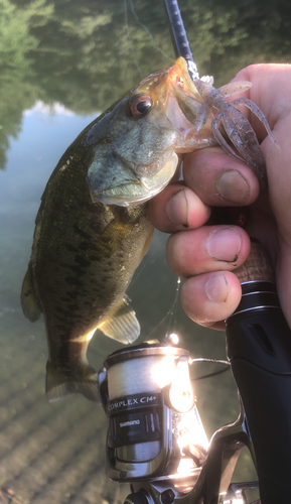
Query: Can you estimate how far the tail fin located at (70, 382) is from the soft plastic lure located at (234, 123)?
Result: 19.1 cm
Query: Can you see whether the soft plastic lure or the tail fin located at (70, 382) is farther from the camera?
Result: the tail fin
